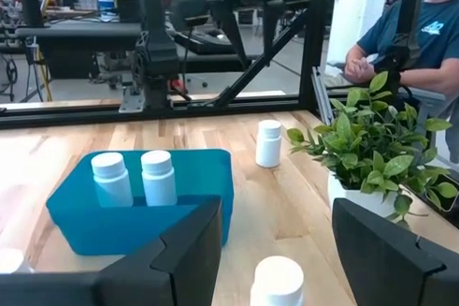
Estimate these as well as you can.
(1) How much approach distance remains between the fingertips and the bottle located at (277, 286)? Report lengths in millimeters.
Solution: 73
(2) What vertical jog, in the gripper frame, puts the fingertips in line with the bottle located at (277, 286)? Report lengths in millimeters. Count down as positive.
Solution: 102
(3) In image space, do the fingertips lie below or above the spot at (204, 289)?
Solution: above
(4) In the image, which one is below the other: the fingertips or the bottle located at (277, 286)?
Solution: the bottle located at (277, 286)
